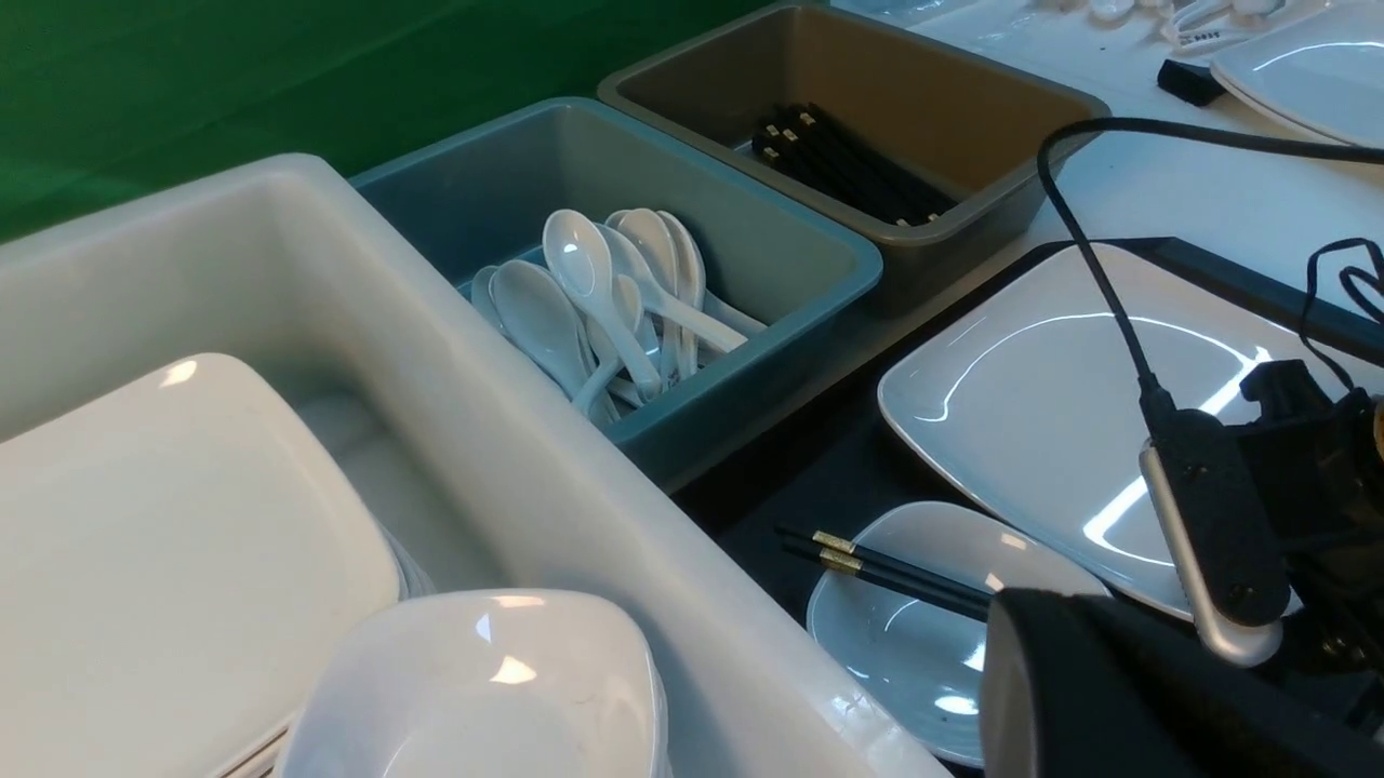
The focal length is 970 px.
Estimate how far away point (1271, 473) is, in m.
0.35
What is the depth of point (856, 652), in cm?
46.9
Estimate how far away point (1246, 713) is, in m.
0.09
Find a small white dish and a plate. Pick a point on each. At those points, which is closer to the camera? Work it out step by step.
Small white dish: at (497, 682), depth: about 35.2 cm
Plate: at (1011, 396), depth: about 58.9 cm
Depths: 35.2 < 58.9
Answer: small white dish
